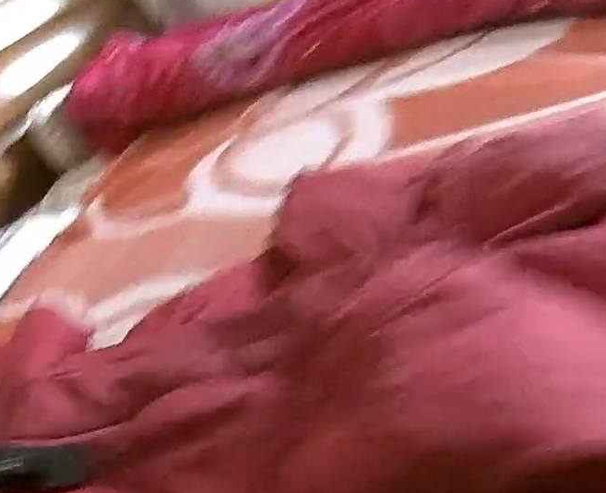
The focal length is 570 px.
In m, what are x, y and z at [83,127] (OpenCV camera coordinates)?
(-0.502, -0.300, 1.240)

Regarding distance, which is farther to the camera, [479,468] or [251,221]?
[251,221]

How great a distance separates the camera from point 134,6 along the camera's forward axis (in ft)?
5.501

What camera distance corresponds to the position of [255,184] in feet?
2.084

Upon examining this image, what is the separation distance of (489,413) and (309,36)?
884 mm

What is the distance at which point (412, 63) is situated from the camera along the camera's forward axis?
78.6 centimetres

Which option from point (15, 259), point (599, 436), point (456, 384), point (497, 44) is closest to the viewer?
point (599, 436)

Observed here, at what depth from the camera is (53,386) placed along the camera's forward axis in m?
0.325

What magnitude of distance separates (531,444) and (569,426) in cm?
1.2

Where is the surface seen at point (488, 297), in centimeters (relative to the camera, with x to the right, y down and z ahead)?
(6.2, 1.6, 18.5)

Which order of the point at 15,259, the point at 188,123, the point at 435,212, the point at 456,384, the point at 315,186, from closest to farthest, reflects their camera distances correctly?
the point at 456,384, the point at 435,212, the point at 315,186, the point at 15,259, the point at 188,123

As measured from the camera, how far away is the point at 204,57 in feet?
3.443

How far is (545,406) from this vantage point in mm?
146

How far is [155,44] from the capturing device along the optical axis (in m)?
1.174

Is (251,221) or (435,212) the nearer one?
(435,212)

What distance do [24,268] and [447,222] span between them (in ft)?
2.394

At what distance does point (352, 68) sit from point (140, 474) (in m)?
0.789

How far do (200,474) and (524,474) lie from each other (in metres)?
0.123

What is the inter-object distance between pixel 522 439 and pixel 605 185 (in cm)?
19.2

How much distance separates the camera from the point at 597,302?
0.182 meters

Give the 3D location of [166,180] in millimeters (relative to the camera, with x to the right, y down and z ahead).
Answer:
(-199, -104, 822)

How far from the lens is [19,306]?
2.374 feet
